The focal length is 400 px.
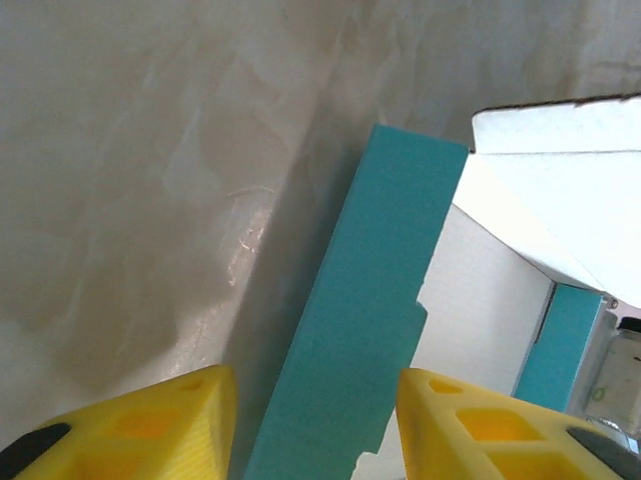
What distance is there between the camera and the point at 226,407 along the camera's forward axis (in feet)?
0.278

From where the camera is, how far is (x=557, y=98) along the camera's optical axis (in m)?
0.208

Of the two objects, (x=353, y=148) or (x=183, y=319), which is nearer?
(x=183, y=319)

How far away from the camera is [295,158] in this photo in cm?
11.3

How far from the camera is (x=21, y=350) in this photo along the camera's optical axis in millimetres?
81

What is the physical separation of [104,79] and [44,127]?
0.050 feet

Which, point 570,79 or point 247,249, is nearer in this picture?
point 247,249

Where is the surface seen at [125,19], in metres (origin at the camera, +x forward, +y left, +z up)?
(0.080, 0.039, 0.046)

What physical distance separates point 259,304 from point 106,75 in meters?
0.069

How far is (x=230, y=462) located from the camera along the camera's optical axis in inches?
4.81

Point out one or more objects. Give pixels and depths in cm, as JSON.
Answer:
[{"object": "teal wall", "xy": [351, 330], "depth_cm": 9.8}]

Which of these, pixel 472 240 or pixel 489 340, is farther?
pixel 489 340

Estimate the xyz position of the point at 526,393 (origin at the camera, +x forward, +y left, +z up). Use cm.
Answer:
(25.5, -13.9, -9.8)

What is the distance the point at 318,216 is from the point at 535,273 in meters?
0.178

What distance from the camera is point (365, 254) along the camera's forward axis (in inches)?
3.94

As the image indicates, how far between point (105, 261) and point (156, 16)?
5.4cm

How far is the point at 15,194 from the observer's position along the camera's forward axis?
75 mm

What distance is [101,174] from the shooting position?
0.273 feet
